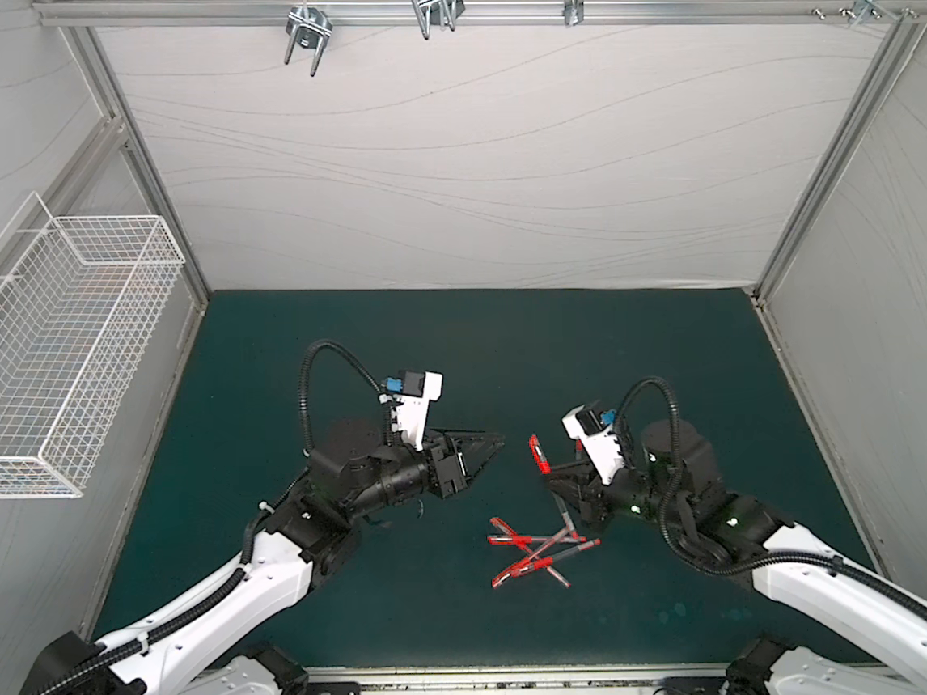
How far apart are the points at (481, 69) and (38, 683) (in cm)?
88.4
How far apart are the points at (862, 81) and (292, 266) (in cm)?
105.3
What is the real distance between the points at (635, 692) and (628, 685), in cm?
1.4
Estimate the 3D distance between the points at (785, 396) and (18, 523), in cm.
121.5
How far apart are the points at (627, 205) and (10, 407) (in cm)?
96.8
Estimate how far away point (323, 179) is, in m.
1.06
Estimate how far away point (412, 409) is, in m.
0.68
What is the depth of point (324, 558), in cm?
58.1
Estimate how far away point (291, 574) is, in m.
0.55
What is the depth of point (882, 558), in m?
0.94
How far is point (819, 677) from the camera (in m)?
0.60
